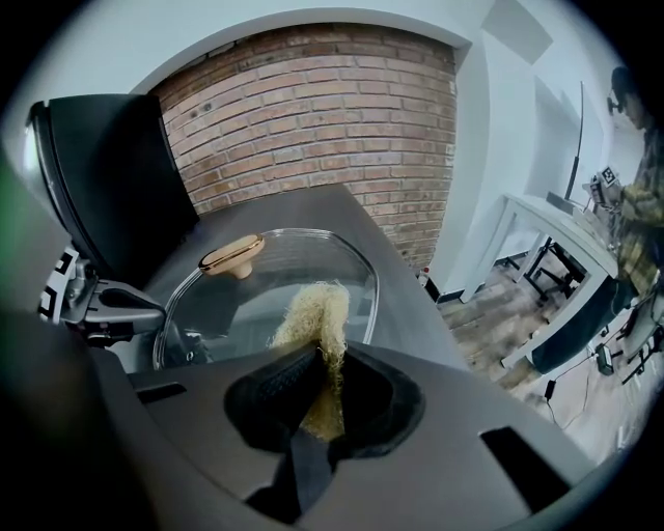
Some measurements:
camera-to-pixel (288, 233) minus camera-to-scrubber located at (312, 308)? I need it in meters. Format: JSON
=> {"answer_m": 0.183}
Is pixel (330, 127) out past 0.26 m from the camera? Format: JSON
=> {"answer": true}
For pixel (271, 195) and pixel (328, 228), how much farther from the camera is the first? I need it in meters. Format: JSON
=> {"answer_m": 0.318}
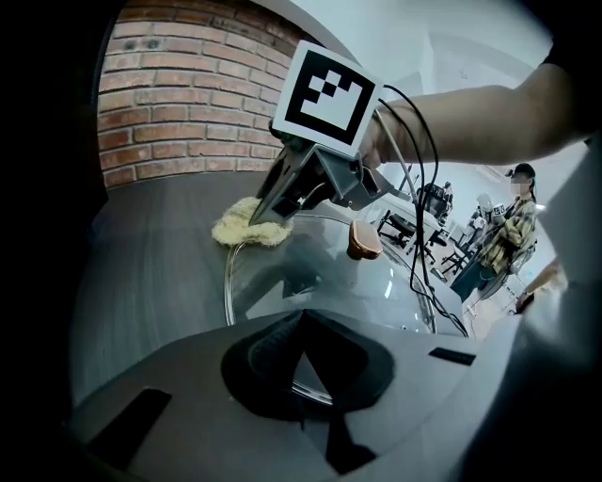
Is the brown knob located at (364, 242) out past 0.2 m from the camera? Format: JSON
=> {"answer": false}
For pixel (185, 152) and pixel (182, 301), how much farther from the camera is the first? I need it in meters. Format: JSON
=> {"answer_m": 0.249}
